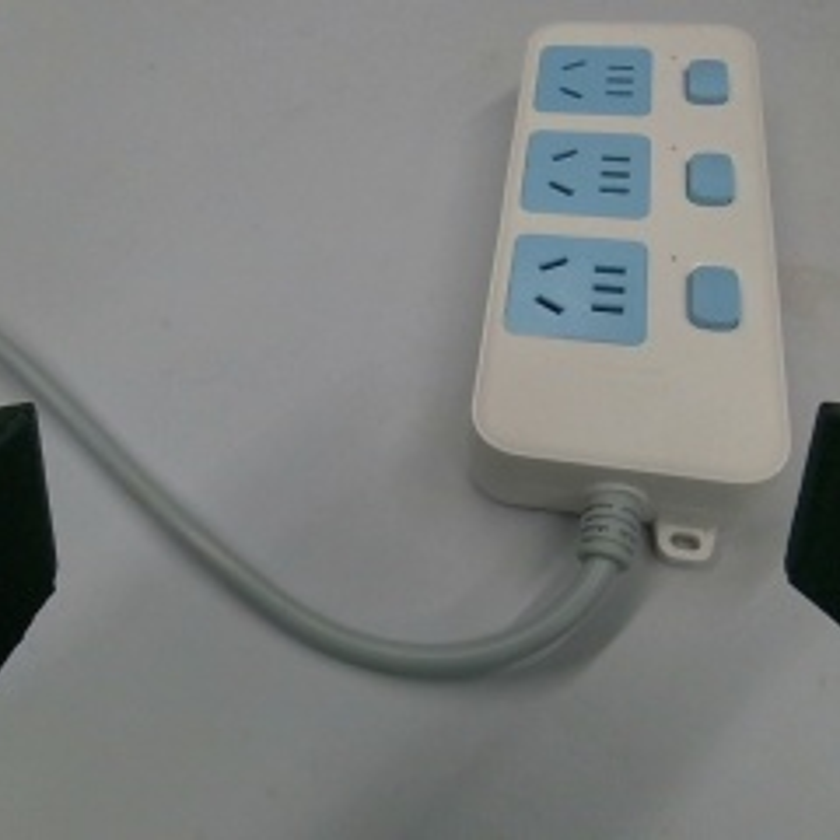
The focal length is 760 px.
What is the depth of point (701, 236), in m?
0.197
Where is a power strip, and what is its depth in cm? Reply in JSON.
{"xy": [628, 393], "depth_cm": 17.7}
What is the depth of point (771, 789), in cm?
15.6
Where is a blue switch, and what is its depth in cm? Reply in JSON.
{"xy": [712, 166], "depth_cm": 20.7}
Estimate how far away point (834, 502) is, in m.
0.087
